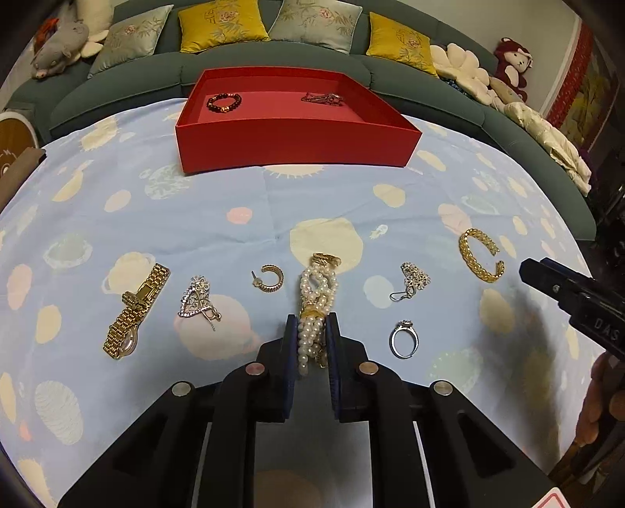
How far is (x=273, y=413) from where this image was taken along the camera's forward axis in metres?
0.066

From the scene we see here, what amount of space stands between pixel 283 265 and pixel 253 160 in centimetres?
10.9

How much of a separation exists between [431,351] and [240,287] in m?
0.130

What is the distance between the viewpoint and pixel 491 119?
0.848 meters

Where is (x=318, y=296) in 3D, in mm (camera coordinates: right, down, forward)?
(3, 20, 139)

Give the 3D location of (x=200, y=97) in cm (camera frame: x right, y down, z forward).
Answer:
(-15.8, -23.1, 25.3)

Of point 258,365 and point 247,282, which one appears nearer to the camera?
point 258,365

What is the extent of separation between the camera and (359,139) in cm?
20.8

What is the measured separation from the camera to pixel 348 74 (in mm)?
693

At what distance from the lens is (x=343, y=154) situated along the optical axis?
0.722 ft

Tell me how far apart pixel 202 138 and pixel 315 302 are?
0.510 feet

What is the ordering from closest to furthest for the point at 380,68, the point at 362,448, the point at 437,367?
1. the point at 362,448
2. the point at 437,367
3. the point at 380,68

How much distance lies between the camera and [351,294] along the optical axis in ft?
0.503

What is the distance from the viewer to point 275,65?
62.5 centimetres

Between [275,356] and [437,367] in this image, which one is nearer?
[275,356]

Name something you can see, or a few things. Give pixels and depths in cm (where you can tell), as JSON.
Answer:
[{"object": "pearl bracelet", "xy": [317, 296]}, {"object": "gold watch", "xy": [134, 310], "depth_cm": 11.7}, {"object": "red tray", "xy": [296, 146], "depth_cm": 19.9}, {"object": "heart brooch", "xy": [197, 299], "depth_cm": 13.3}, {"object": "silver ring", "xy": [404, 339]}, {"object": "dark bead bracelet", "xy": [223, 102]}]

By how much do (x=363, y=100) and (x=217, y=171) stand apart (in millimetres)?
248

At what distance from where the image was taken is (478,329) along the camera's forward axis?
154mm
